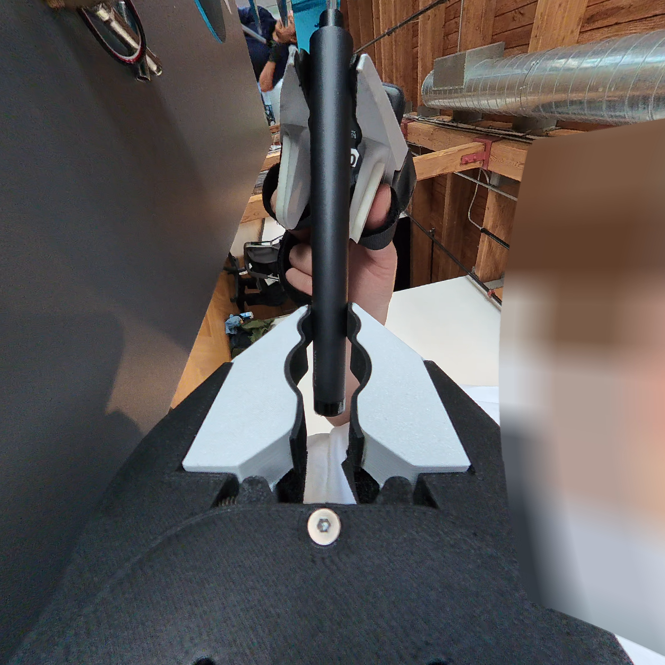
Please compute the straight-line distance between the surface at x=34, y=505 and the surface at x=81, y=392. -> That's roughly 2.7 cm.
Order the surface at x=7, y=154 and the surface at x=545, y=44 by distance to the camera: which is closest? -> That would be the surface at x=7, y=154.
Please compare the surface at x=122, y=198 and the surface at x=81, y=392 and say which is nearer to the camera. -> The surface at x=81, y=392.
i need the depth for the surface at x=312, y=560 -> Depth: 4.6 cm.
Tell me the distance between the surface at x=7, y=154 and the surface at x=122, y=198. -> Looks like 4.2 cm.
